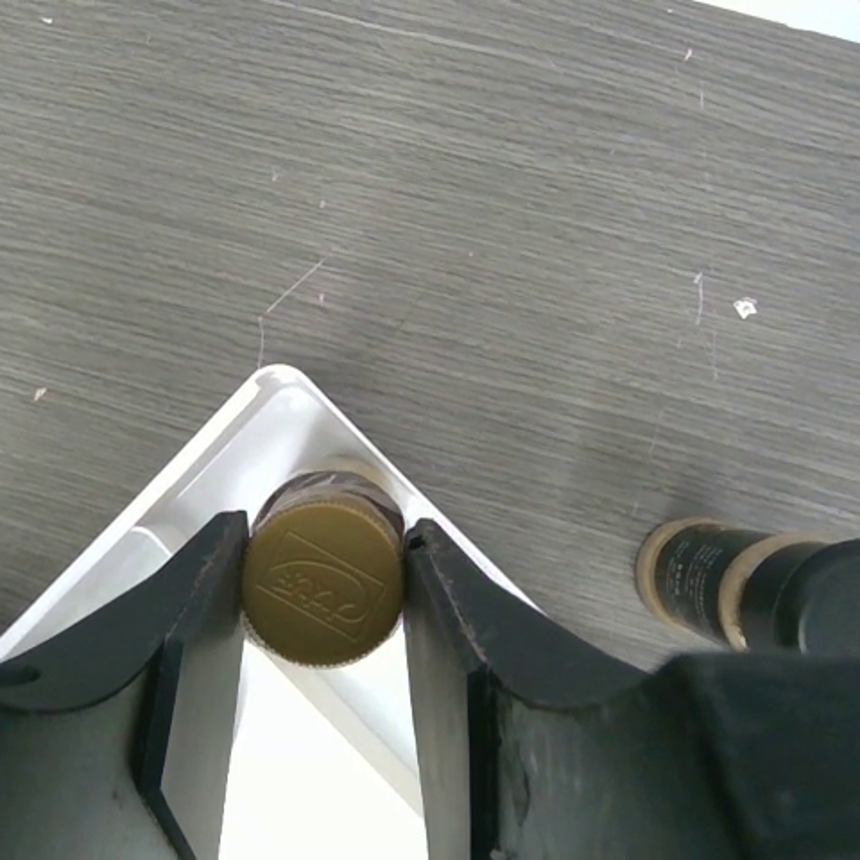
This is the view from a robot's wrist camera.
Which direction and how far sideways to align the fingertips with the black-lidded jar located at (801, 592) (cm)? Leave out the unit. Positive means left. -10.9
